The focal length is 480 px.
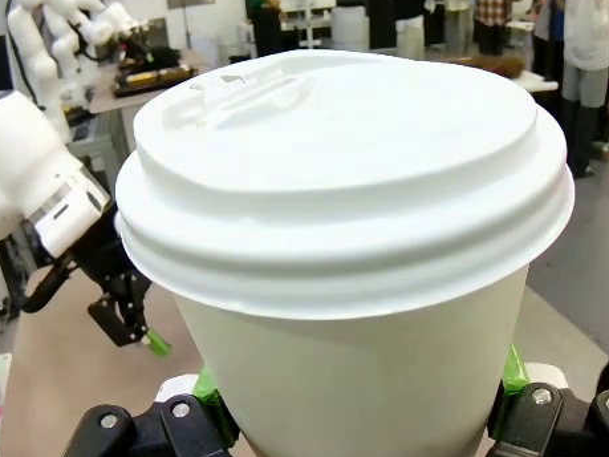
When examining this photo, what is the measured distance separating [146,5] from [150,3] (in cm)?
6.1

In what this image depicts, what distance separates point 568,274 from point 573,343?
1.597ft

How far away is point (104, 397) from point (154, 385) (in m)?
0.075

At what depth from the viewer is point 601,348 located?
161.9cm

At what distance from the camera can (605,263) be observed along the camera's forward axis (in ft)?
6.810

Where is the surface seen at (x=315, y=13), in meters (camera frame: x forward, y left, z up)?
(5.017, -0.096, 2.383)

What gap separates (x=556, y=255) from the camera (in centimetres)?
217.1

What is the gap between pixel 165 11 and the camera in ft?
18.366

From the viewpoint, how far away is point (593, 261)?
6.917ft

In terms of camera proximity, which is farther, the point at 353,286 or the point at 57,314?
the point at 57,314

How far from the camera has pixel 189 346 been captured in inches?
26.66

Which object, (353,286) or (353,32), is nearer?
(353,286)

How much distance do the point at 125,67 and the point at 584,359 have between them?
2512 mm

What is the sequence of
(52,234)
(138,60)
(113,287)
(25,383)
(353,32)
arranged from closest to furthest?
(52,234), (113,287), (25,383), (138,60), (353,32)

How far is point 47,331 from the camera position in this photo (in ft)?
2.346

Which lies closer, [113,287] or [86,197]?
[86,197]

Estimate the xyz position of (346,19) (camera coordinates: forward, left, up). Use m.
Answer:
(4.374, -0.395, 2.026)

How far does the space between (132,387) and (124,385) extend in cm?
1.3

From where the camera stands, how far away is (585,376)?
1517 mm

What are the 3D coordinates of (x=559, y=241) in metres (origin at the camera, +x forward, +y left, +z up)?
(2.277, -1.325, -0.077)

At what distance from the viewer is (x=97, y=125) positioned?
215.2cm

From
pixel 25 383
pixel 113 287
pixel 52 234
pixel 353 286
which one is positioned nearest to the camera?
pixel 353 286

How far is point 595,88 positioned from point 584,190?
66.9 centimetres
